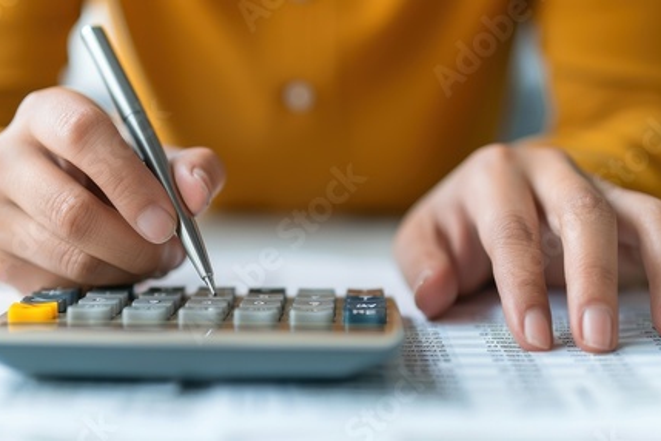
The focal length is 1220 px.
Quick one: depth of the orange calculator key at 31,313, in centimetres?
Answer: roughly 43.6 centimetres
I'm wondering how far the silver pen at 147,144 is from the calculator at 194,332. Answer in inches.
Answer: roughly 4.5 inches
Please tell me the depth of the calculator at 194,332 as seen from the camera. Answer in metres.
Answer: roughly 0.415 metres
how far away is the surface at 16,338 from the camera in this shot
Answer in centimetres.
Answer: roughly 40.9 centimetres
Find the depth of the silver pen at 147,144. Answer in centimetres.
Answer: roughly 50.2 centimetres
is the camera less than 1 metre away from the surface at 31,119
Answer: yes
